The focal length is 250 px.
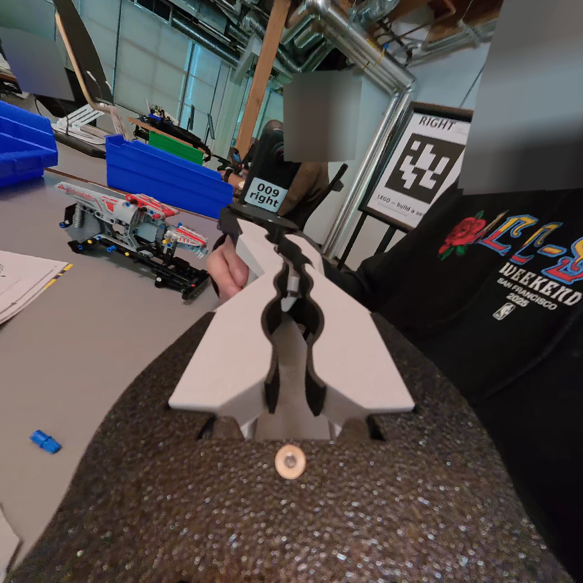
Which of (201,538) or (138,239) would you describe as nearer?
(201,538)

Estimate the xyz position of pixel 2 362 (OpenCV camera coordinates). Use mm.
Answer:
(-197, 49, 169)

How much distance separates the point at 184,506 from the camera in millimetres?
44

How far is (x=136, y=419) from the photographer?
0.061 m

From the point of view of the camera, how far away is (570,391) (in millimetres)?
159

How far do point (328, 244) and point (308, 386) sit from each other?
424.6 cm

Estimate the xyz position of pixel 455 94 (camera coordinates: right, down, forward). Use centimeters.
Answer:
(187.5, -225.1, 283.4)

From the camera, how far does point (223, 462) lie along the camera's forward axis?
0.050 m

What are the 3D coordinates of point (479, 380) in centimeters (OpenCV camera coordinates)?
(15.5, 7.3, 20.3)

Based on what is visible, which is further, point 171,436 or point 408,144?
point 408,144

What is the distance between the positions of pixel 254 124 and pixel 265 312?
13.557 feet

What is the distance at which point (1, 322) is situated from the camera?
18.8cm

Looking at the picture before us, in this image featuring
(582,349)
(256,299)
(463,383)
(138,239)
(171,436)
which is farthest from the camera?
(138,239)

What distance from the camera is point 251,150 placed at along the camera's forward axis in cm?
300.3

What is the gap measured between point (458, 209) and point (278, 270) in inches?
11.43

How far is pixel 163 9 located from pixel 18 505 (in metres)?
7.876

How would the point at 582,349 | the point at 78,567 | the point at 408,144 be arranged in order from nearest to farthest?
the point at 78,567
the point at 582,349
the point at 408,144

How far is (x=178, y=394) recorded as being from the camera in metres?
0.067

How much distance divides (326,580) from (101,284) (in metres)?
0.327

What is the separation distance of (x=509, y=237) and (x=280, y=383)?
262 mm

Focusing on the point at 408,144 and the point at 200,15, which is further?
the point at 200,15

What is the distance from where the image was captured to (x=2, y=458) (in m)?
0.129

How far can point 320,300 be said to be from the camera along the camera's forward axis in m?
0.104
